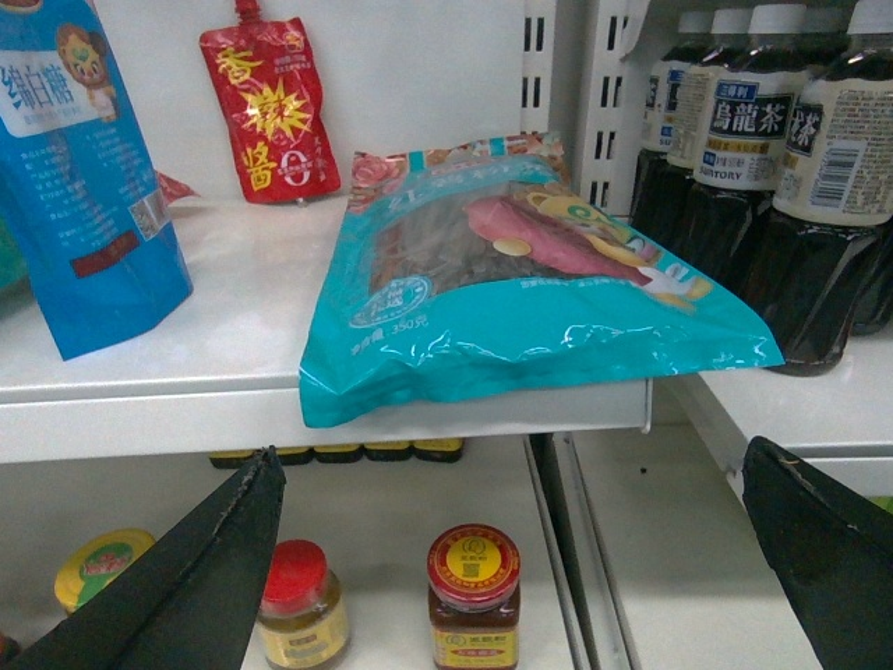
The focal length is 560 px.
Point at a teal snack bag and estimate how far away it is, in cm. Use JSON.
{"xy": [516, 279], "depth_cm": 26.2}
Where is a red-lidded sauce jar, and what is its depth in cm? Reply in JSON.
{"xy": [475, 593], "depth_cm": 39.9}
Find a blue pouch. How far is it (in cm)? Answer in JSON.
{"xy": [84, 182], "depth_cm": 27.6}
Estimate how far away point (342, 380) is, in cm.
23.9
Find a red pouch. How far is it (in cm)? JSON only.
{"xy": [272, 112], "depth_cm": 50.0}
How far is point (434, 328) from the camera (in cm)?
24.2
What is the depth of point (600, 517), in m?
0.588
